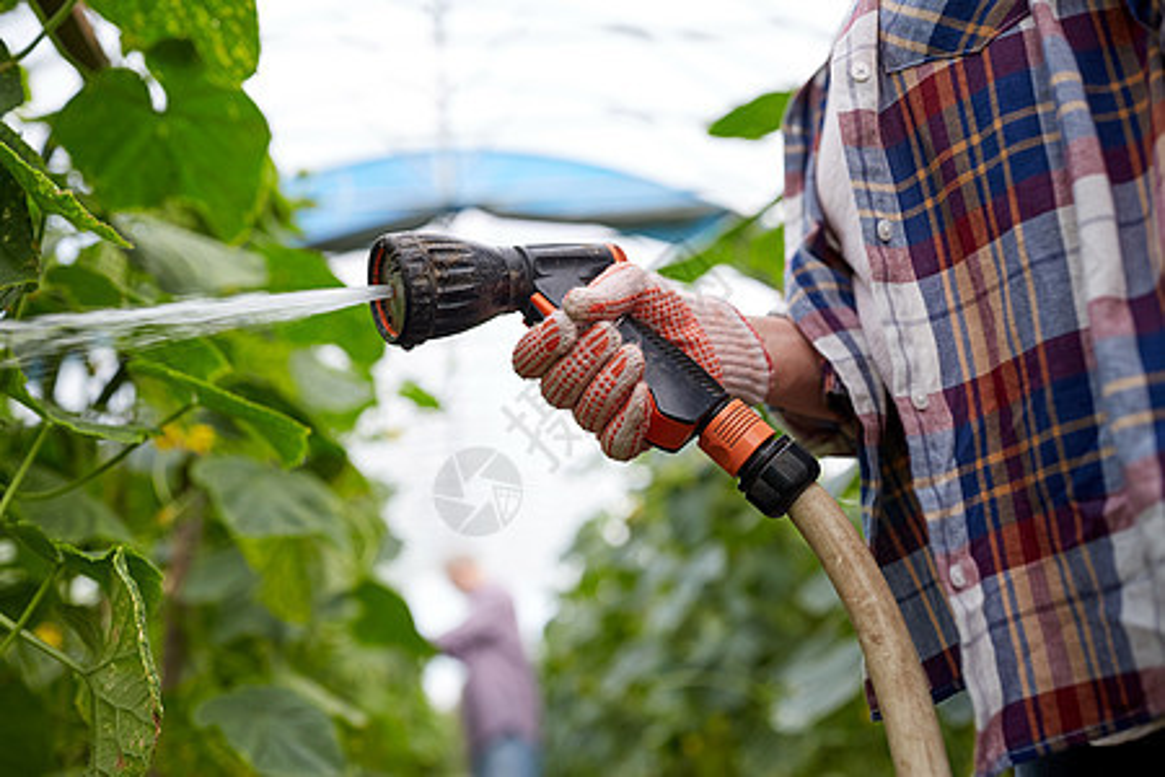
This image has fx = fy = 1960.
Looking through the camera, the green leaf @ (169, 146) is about 145.4 cm away.
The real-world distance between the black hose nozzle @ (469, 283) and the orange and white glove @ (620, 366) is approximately 9.5 cm.
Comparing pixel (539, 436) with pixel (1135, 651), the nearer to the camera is pixel (1135, 651).
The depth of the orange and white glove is 108.1 cm.
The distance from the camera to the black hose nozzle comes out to 108.1 cm.
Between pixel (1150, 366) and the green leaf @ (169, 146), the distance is 77.4 cm.
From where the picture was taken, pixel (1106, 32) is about 104.6 cm away.
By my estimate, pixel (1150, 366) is 98.2 cm from the camera.
